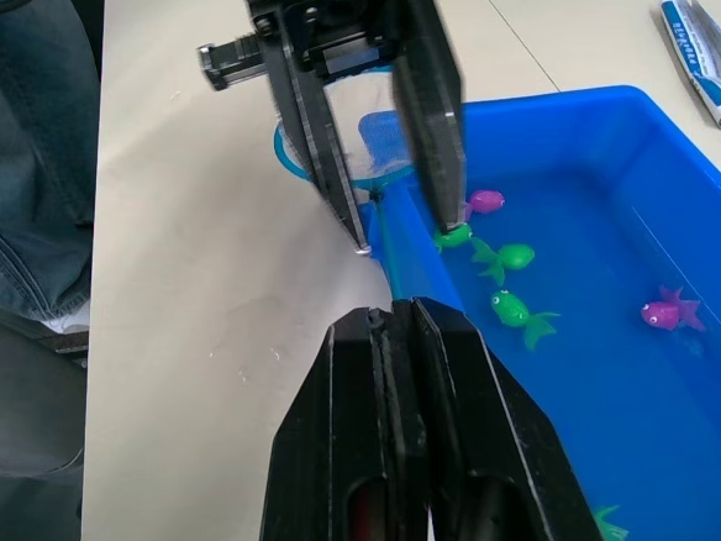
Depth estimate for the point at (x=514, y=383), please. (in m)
0.067
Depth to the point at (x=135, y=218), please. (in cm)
31.4
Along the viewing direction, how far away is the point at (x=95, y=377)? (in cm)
25.2
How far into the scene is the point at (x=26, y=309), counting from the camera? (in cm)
82.2
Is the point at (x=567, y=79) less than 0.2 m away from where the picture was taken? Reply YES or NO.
NO
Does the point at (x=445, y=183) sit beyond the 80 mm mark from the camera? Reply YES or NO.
YES
